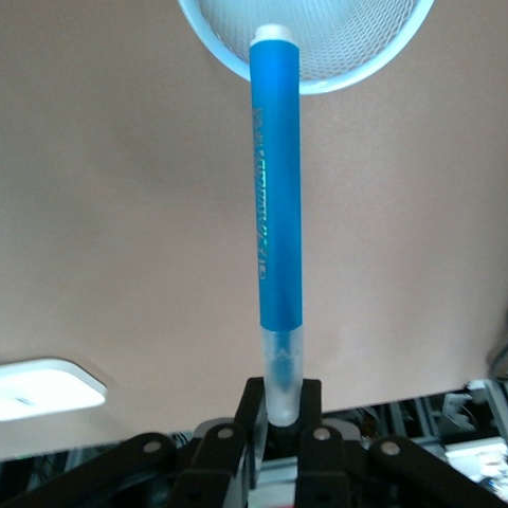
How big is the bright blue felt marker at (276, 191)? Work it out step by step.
Real size ≈ 12.9 cm
Edge pixels: (274, 25), (279, 425)
Size in pixels = √((279 − 274)² + (425 − 25)²) = 400 px
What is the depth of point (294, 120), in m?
0.120
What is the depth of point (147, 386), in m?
0.571
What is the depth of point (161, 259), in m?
0.369
